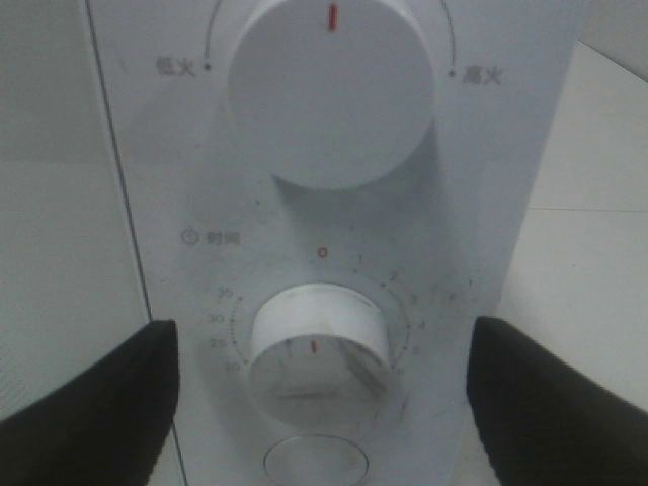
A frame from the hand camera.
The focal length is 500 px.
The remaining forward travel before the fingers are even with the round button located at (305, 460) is 3.1 centimetres.
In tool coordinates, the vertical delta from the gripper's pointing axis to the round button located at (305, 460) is 6.4 centimetres down.
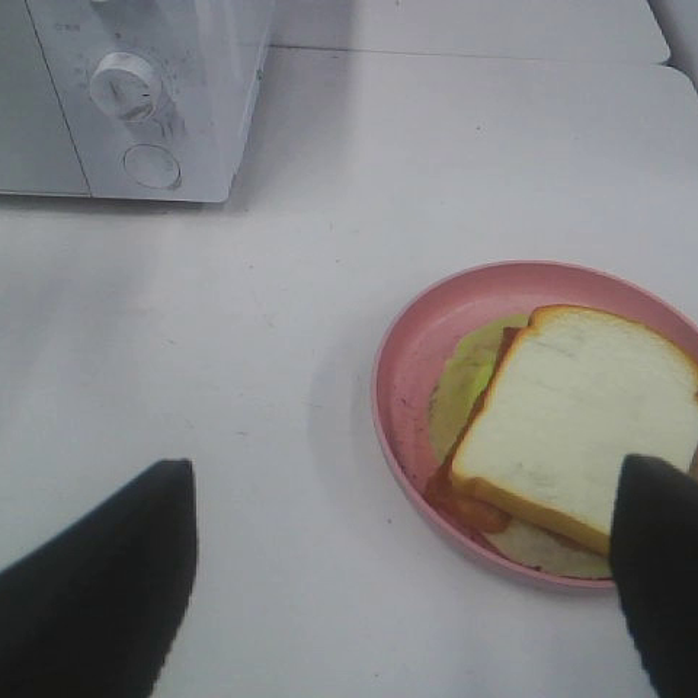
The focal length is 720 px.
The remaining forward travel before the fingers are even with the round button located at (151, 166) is 39.2 centimetres.
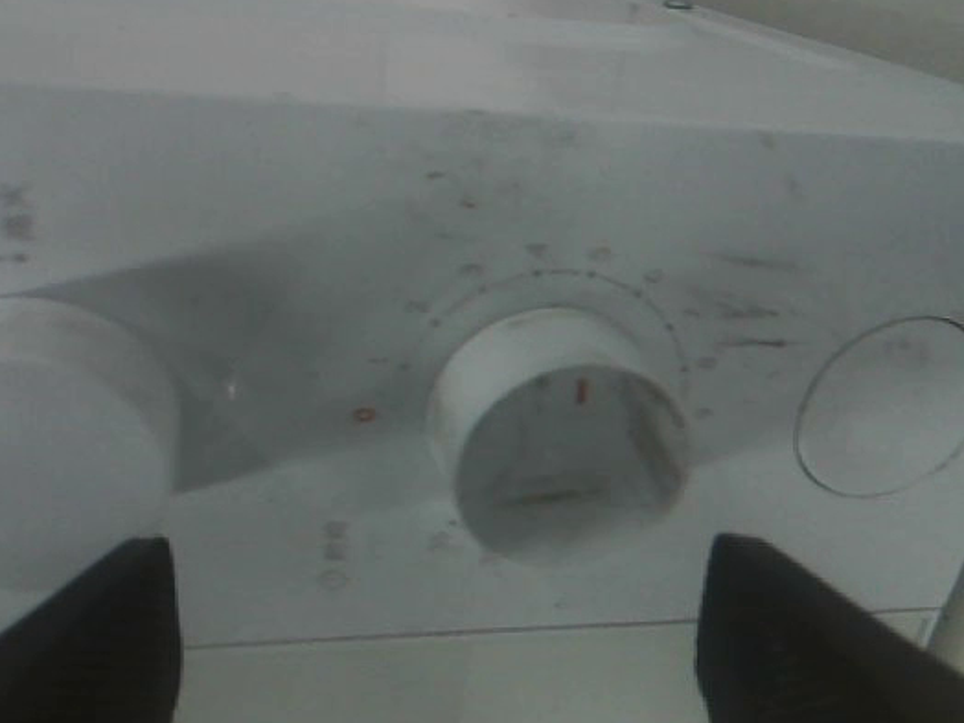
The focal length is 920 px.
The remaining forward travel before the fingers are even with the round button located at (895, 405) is 4.2 centimetres.
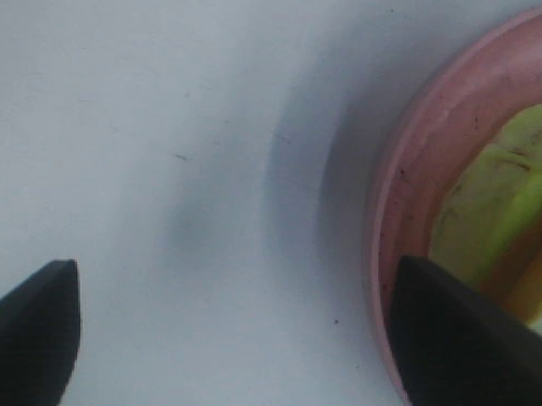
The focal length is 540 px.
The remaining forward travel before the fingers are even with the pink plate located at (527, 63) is 12.4 centimetres.
